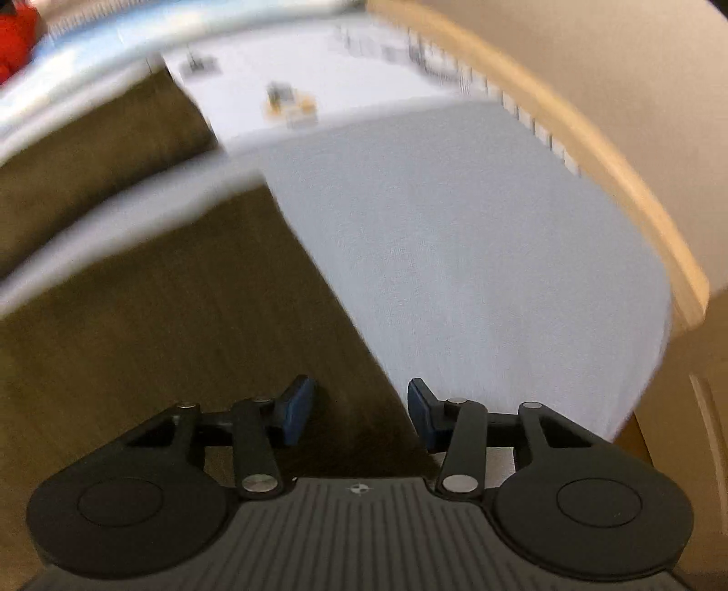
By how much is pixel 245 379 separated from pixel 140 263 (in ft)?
0.379

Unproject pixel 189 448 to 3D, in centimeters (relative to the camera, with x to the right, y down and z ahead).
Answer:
(-3.9, 3.3, 6.6)

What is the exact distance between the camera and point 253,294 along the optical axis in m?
0.205

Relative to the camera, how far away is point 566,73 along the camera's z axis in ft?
1.818

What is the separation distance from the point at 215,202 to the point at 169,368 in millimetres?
128

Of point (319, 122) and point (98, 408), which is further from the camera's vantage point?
point (319, 122)

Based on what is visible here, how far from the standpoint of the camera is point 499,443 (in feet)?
0.281

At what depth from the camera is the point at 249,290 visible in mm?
206

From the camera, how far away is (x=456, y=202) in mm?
269

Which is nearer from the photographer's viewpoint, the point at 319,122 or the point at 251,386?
the point at 251,386

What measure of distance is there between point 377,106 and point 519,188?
0.171m

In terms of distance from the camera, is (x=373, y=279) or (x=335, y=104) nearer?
(x=373, y=279)

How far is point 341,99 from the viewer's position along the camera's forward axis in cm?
31.7

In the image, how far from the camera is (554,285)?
9.79 inches

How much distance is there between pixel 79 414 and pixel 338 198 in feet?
0.789

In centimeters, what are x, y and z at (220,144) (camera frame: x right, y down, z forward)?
(-12.7, -14.5, 26.3)

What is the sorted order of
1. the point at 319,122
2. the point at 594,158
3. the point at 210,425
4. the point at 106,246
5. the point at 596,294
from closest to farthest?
the point at 210,425 < the point at 106,246 < the point at 596,294 < the point at 319,122 < the point at 594,158

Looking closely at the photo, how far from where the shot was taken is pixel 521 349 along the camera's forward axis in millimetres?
217

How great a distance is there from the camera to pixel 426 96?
13.72 inches

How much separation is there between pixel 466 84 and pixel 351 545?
0.508 metres

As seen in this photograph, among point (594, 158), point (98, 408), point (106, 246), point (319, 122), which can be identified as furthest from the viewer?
point (594, 158)

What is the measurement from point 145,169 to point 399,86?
0.299 metres

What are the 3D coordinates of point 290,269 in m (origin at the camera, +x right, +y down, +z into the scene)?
(-0.046, -0.023, 0.218)
